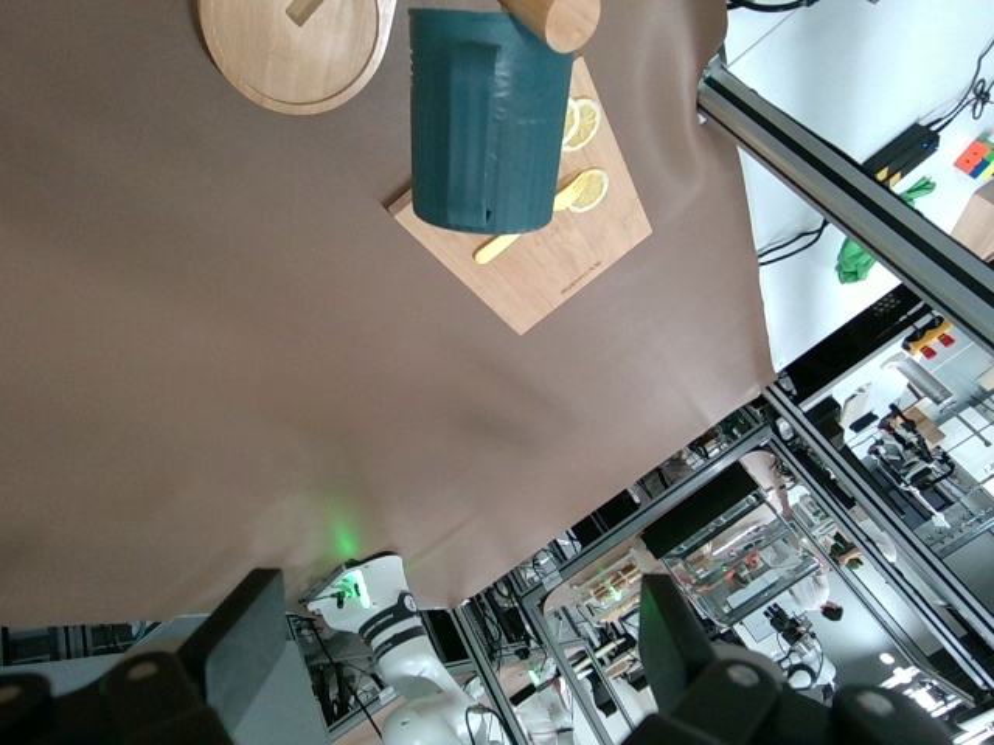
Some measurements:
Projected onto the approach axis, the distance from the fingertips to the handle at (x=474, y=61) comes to 9.5 centimeters.
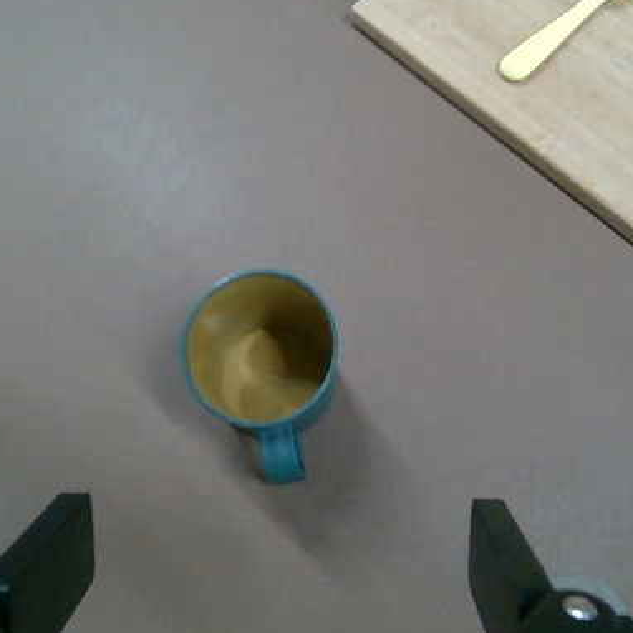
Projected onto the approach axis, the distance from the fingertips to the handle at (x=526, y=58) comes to 32.6 centimeters.
